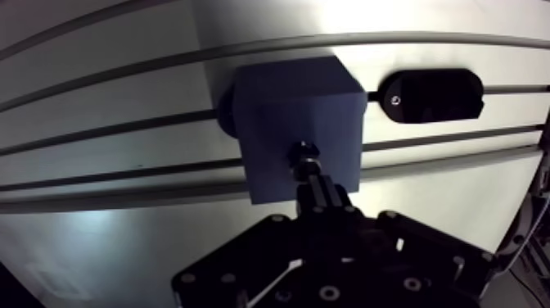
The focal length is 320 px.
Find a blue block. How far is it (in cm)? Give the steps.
Pixel: (300, 97)
Opposite edges: (238, 136), (362, 121)
Size in pixels = √((362 − 238)² + (136 − 121)²) = 125 px
True size ≈ 7.3 cm
Depth = focal length × true size ÷ size in pixels = 320 × 7.3 ÷ 125 = 18.7 cm
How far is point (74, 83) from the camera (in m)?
0.233
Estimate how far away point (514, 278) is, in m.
1.556
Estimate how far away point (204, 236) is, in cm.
31.6
